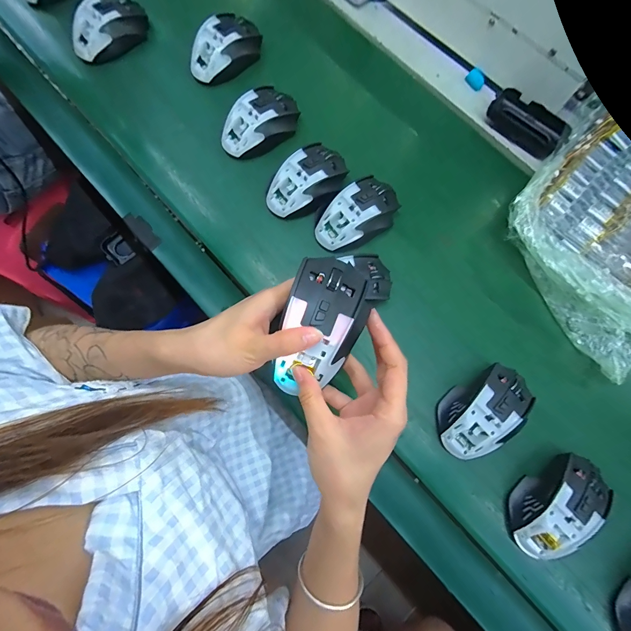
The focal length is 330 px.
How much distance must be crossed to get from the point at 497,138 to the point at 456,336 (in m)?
0.297

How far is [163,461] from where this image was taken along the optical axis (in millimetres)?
243

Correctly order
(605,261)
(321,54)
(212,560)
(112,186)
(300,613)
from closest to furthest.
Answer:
(212,560) < (300,613) < (605,261) < (112,186) < (321,54)

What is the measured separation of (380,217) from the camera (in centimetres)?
40.5

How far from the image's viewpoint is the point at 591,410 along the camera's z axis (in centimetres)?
44.3

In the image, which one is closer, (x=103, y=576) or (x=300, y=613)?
(x=103, y=576)

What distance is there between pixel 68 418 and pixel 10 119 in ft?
2.419

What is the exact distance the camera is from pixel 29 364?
28.4cm

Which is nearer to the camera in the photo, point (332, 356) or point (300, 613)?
point (332, 356)

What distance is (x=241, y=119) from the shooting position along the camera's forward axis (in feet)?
1.441

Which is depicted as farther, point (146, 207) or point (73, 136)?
point (73, 136)

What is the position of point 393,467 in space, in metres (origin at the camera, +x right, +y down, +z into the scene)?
(0.092, 0.178, 0.384)

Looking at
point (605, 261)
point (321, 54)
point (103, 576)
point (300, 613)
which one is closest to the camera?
point (103, 576)

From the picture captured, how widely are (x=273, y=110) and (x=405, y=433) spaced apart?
44.6 centimetres

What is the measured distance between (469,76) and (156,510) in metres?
0.639

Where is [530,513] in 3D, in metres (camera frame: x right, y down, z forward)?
(0.225, 0.207, 0.342)

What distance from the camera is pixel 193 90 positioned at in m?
0.482

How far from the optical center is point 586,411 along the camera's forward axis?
436mm

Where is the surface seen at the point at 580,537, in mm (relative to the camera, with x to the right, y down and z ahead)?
(265, 222, 327)

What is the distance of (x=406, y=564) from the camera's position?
3.301 feet

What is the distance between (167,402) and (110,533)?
97 mm

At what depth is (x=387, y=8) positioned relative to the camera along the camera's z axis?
0.509 meters

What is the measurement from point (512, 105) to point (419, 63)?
14.7cm
